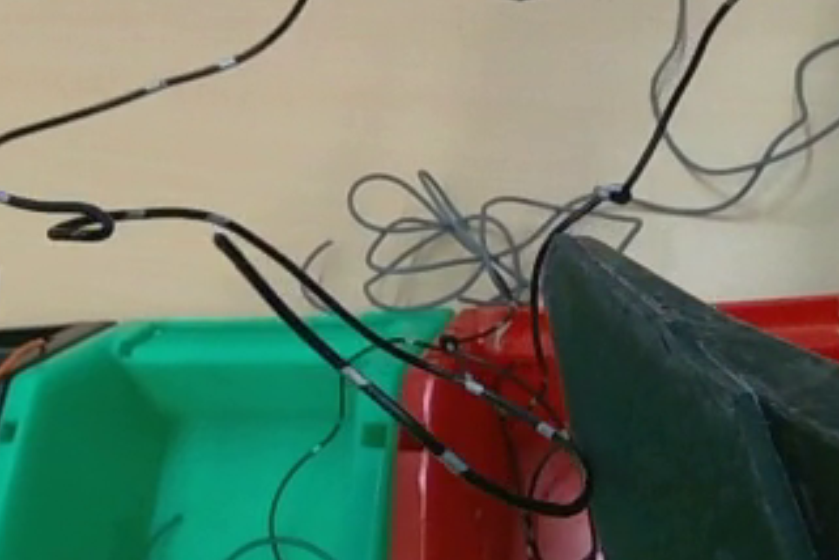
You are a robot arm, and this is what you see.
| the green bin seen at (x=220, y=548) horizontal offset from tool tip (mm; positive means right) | -21 |
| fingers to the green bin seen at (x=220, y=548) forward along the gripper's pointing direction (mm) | 23 |
